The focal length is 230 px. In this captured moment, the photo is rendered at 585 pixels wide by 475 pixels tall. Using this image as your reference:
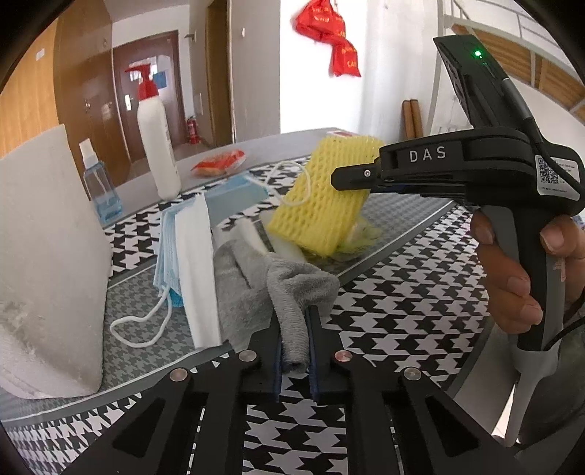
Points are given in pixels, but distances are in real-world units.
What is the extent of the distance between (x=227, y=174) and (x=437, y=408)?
1.155 feet

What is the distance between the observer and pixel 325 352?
8.1 centimetres

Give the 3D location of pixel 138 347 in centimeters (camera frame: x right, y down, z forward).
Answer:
(-11.5, 6.9, 12.7)

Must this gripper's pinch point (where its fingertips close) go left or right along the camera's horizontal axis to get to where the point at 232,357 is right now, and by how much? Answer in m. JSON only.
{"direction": "left", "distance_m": 0.023}

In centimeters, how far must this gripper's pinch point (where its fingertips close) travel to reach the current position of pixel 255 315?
2.4

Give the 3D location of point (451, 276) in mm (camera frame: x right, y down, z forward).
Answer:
(152, 21, 179)

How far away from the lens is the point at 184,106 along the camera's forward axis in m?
2.652

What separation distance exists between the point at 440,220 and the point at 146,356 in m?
0.343

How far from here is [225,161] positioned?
0.309 metres

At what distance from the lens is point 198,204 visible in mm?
160

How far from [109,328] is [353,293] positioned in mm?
208

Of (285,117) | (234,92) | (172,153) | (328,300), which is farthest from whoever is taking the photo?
(234,92)

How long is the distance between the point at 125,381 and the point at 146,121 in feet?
0.889

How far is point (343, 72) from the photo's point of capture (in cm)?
107.4

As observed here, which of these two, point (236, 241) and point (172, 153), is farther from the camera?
point (172, 153)

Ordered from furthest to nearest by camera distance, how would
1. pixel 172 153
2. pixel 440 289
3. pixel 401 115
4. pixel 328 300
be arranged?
1. pixel 401 115
2. pixel 172 153
3. pixel 440 289
4. pixel 328 300

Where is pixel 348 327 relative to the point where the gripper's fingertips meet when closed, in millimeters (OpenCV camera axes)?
(38, 17, 18)

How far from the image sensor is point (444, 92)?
1.329 meters

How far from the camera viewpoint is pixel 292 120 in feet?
4.036

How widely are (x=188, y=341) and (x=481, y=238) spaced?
0.656 ft

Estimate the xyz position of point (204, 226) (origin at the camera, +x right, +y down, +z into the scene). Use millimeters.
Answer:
(-65, -20, 154)

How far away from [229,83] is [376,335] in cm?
213.1

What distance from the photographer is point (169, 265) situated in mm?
144

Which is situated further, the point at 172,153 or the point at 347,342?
the point at 172,153

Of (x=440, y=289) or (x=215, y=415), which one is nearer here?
(x=215, y=415)

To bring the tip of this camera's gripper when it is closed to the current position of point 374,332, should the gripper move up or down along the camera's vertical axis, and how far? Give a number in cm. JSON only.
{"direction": "down", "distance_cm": 2.0}

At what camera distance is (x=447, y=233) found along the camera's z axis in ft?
0.746
